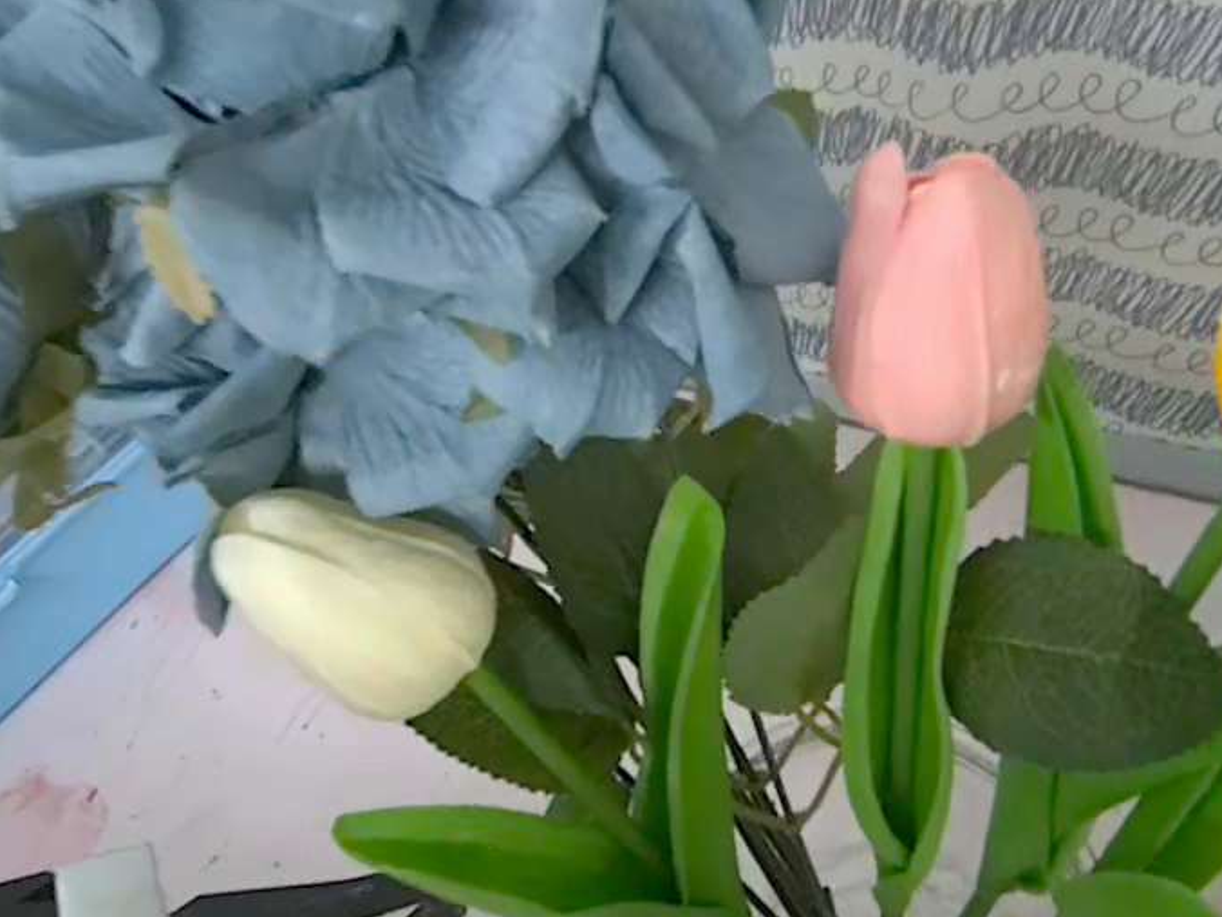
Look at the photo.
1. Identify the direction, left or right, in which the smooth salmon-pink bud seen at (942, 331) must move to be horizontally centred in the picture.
left
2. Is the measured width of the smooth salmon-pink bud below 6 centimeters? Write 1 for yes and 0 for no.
1
